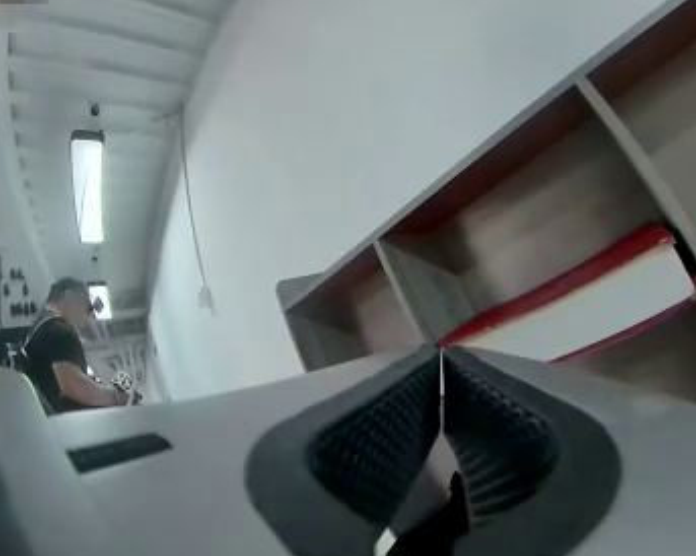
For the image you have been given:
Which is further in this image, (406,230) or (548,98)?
(406,230)

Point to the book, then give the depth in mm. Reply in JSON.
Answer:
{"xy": [591, 291], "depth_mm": 190}

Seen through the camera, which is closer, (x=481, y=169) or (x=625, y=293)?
(x=625, y=293)

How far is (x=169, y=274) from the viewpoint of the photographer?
234.8cm

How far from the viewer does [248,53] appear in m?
1.010

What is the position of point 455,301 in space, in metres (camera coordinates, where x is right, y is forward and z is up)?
(0.157, 0.443, -0.039)

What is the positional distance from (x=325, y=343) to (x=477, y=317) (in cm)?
35.0

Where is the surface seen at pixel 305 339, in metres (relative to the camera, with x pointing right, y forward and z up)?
(-0.085, 0.635, -0.122)

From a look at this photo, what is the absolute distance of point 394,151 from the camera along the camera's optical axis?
1.747ft

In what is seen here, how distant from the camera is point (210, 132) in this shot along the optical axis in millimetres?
1367

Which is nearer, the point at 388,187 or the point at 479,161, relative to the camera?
the point at 479,161

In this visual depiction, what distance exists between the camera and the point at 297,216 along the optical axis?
0.820 metres

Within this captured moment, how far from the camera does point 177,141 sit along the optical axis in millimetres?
1940

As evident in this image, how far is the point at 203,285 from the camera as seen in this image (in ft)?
5.202

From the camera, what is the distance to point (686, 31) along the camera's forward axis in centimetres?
11.3

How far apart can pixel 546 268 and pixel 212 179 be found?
4.611 feet

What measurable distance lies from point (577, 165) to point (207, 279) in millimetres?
1577

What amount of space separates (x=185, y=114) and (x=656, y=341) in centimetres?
237.4
